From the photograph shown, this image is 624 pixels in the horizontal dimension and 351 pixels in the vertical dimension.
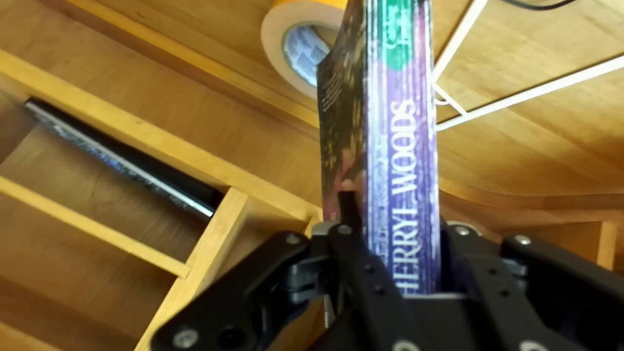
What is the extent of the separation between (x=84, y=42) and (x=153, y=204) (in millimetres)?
237

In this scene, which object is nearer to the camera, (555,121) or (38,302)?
(555,121)

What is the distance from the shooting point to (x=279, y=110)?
0.451m

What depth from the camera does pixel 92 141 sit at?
1.033ft

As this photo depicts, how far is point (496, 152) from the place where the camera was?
37.4 centimetres

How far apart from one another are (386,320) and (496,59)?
0.265m

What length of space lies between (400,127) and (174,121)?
0.384m

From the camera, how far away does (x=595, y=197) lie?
1.183 ft

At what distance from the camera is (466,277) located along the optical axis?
0.097 meters

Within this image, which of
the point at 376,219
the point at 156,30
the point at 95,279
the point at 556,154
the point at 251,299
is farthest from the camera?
the point at 156,30

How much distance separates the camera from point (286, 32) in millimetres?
278

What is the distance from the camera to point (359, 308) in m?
0.083

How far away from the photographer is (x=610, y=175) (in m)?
0.332

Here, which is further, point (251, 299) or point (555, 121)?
point (555, 121)

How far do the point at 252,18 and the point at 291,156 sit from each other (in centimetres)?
18.1

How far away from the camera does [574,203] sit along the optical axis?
0.379 meters

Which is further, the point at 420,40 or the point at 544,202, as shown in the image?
the point at 544,202

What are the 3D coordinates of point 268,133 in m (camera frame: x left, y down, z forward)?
(0.061, -0.058, 0.478)

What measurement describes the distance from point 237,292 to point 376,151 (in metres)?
0.073

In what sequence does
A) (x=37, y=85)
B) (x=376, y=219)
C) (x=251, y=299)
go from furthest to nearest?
(x=37, y=85) > (x=376, y=219) > (x=251, y=299)

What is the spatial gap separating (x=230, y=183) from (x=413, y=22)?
207 millimetres

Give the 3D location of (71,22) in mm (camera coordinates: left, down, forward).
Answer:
(316, -200, 465)

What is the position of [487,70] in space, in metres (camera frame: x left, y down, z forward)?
(-0.139, -0.086, 0.289)
